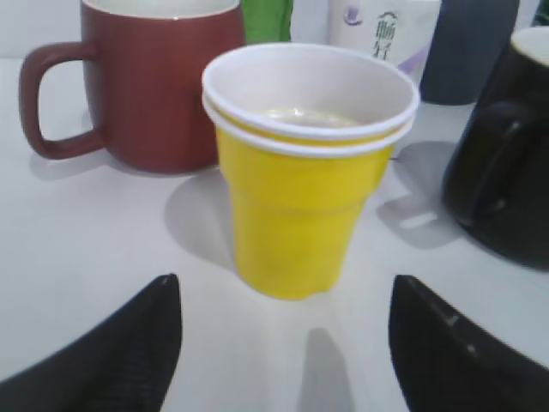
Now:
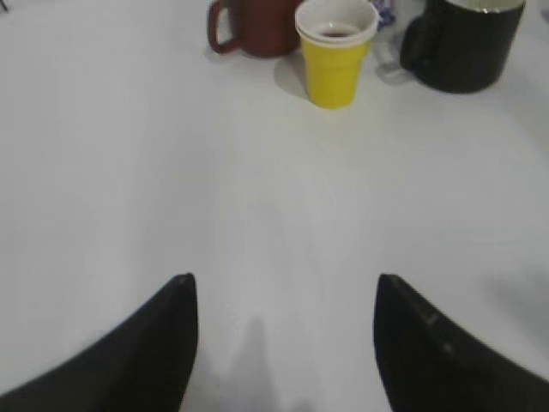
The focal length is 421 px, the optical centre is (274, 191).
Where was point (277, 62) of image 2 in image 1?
[181, 183]
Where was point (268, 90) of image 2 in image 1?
[144, 243]
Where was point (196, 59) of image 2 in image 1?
[9, 165]
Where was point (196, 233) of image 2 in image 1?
out of view
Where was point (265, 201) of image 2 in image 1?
out of view
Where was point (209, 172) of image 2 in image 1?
out of view
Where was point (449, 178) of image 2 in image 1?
out of view
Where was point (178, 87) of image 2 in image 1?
out of view
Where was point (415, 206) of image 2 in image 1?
out of view
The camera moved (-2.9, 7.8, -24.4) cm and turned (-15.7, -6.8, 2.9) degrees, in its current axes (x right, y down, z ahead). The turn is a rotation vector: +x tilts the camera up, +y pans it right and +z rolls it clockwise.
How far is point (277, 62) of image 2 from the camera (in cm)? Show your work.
Same point in image 1: (181, 183)
Lens distortion: small
With the camera's turn undone = (181, 183) rotated by (15.7, 6.8, -2.9) degrees = (227, 69)
Parallax in x = 227 − 277 = -50 px
Pixels from centre = 227 − 274 = -47 px
Depth = (focal length × move right − pixels from centre × move ahead) / parallax = (421 × (-2.9) − (-47) × (-24.4)) / (-50) = (-1220.9 − 1146.8) / (-50) = -2367.7 / (-50) = 47.4 cm
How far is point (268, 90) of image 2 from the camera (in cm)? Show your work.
Same point in image 1: (144, 243)
Lens distortion: small
With the camera's turn undone = (144, 243) rotated by (15.7, 6.8, -2.9) degrees = (197, 132)
Parallax in x = 197 − 268 = -71 px
Pixels from centre = 197 − 274 = -77 px
Depth = (focal length × move right − pixels from centre × move ahead) / parallax = (421 × (-2.9) − (-77) × (-24.4)) / (-71) = (-1220.9 − 1878.8) / (-71) = -3099.7 / (-71) = 43.7 cm
